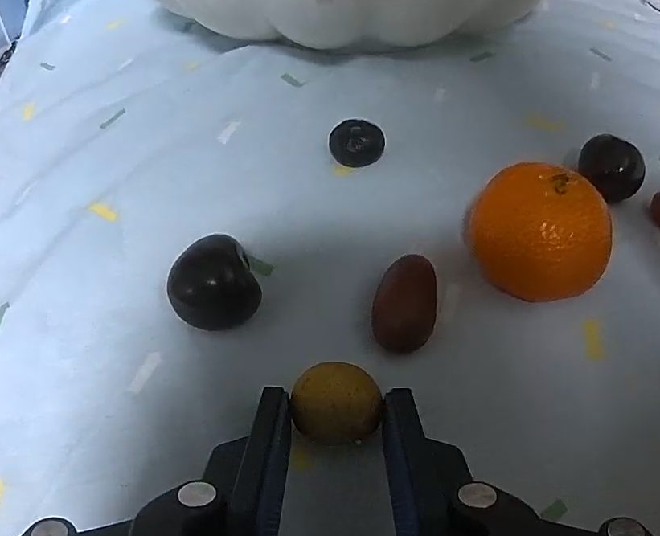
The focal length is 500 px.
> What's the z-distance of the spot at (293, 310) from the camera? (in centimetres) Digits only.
15.0
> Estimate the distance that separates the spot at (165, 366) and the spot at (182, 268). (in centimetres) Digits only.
2.9
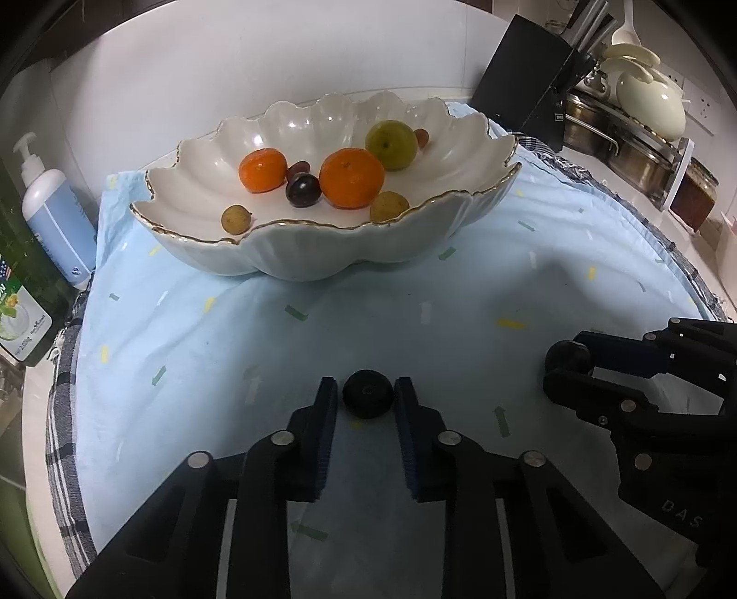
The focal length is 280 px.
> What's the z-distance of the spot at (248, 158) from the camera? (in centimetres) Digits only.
20.7
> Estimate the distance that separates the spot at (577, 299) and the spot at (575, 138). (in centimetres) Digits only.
47.4
